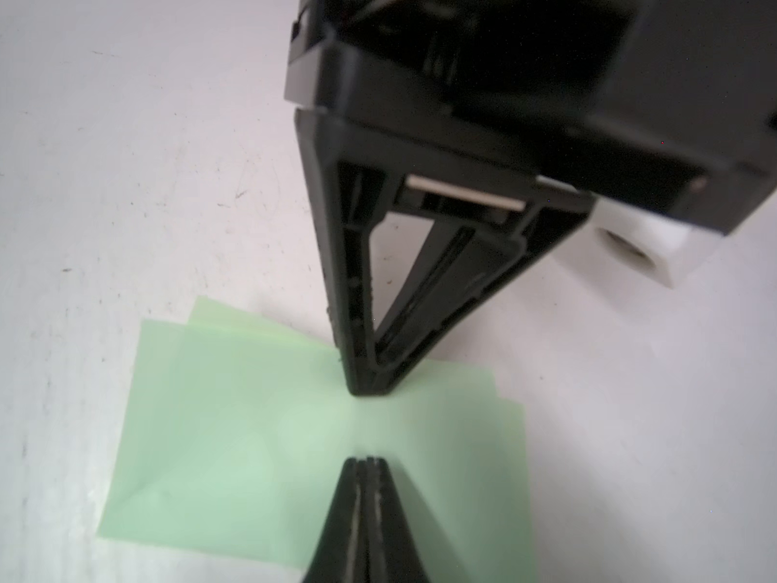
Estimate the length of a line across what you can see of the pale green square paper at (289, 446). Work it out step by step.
True size: about 12.6 cm
Opposite edges: (126, 412), (528, 498)
Size in the image = sqrt((528 - 126)^2 + (498 - 412)^2) = 411 px
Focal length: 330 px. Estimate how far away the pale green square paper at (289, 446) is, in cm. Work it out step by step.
Distance from the camera = focal length * true size / size in the image = 330 * 12.6 / 411 = 10.1 cm
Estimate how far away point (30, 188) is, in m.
0.14
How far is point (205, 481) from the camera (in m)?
0.09
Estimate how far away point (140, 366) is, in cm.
10.6
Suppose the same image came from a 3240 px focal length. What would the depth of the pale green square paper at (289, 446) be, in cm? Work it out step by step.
Distance from the camera = focal length * true size / size in the image = 3240 * 12.6 / 411 = 99.3 cm
